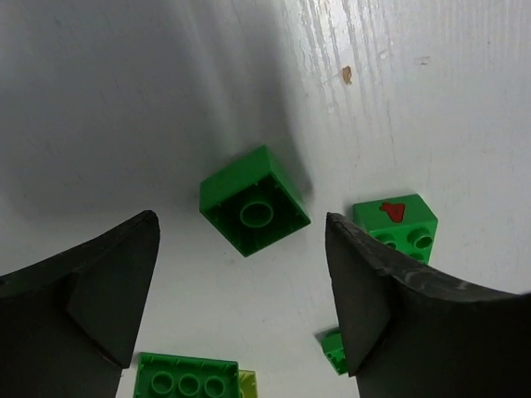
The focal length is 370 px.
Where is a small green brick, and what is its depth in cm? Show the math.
Location: (164, 375)
Edge pixels: (137, 375), (238, 375)
Size in the image = 238 − 137 = 101 px
Real size ≈ 6.3 cm
Depth = focal length × real size / size in the image = 370 × 6.3 / 101 = 23.1 cm
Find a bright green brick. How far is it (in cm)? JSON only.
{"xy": [246, 375], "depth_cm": 24.4}
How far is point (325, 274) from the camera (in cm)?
19.8
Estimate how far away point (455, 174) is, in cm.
16.7
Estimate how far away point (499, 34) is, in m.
0.132
